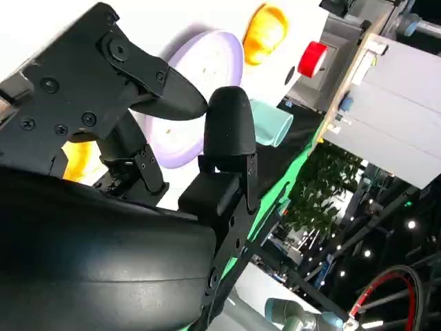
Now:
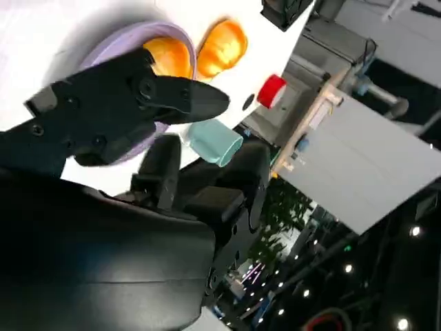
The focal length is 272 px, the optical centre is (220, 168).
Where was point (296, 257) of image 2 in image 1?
[352, 219]
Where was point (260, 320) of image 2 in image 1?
[322, 282]
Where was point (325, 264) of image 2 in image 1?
[385, 223]
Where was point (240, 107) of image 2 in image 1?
[283, 82]
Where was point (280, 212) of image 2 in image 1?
[330, 176]
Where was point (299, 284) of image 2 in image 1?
[358, 245]
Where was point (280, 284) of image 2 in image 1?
[338, 247]
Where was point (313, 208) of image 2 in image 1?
[365, 167]
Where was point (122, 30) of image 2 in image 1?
[184, 48]
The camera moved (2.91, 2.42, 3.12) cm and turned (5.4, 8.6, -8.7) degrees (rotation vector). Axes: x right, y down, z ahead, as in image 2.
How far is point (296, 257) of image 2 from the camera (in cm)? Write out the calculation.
Match in image 1: (352, 219)
Lens distortion: small
With the camera's turn undone = (352, 219) rotated by (-5.4, -8.6, 8.7) degrees = (297, 258)
Shift in x = 297 - 296 = 1 px, too small to triangulate
Estimated depth ≈ 445.4 cm
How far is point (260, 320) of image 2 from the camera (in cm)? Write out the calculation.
Match in image 1: (322, 282)
Lens distortion: small
With the camera's turn undone = (322, 282) rotated by (-5.4, -8.6, 8.7) degrees = (261, 320)
Shift in x = 261 - 260 = 1 px, too small to triangulate
Estimated depth ≈ 461.8 cm
